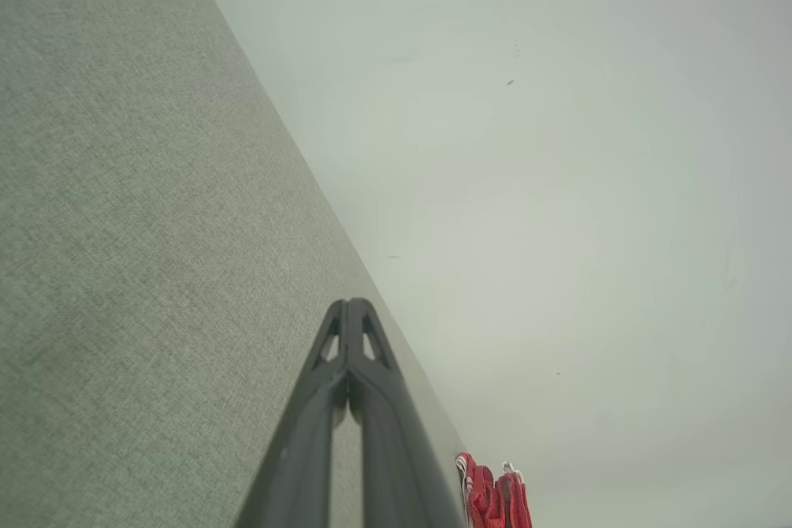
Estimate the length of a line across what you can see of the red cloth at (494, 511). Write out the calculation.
Real size ≈ 8.0 cm
Edge pixels: (470, 517), (526, 505)
Size in pixels = √((526 - 470)² + (517 - 505)²) = 57 px
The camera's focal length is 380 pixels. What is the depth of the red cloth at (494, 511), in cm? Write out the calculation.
Distance from the camera = focal length · real size / size in pixels = 380 · 8.0 / 57 = 53.3 cm
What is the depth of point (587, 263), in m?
0.639
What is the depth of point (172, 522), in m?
0.164
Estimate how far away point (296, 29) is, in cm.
47.5
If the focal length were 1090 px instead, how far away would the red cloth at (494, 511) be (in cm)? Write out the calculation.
Distance from the camera = focal length · real size / size in pixels = 1090 · 8.0 / 57 = 153.0 cm
